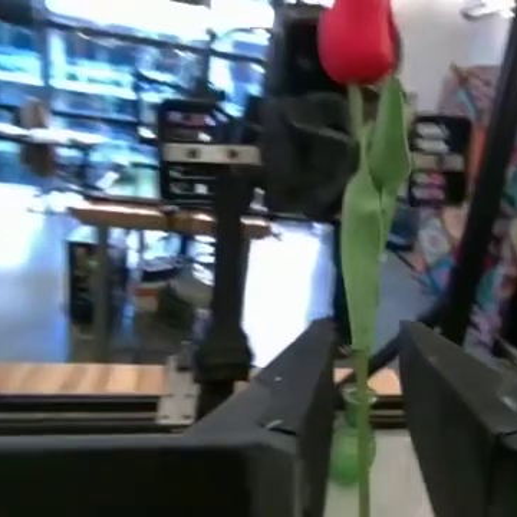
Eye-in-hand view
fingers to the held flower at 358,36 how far ~135 millimeters
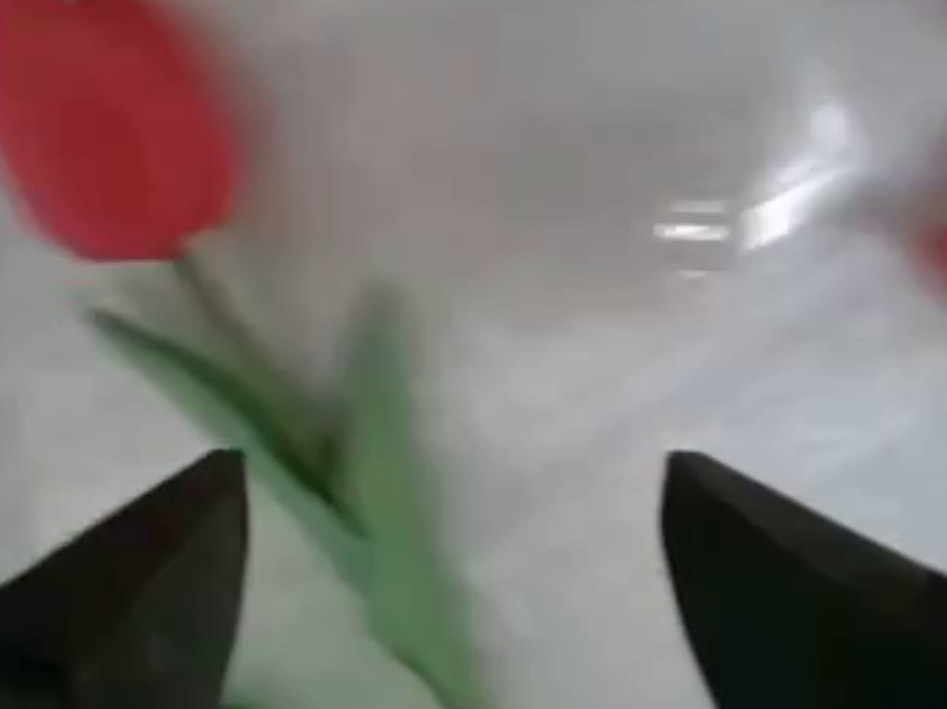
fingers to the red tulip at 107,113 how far ~76 millimeters
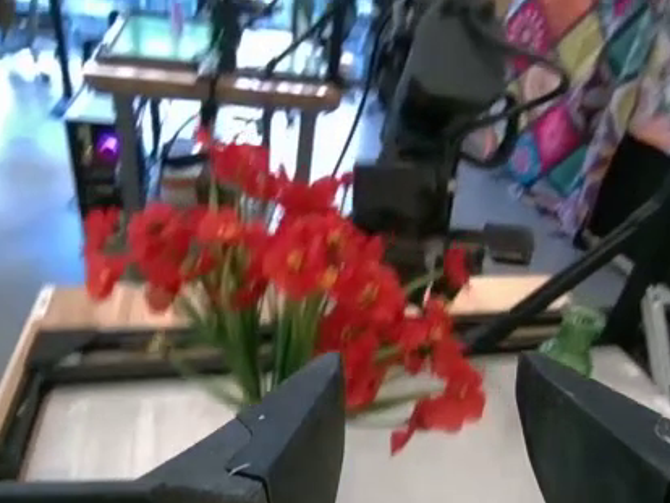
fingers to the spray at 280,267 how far ~155 millimeters
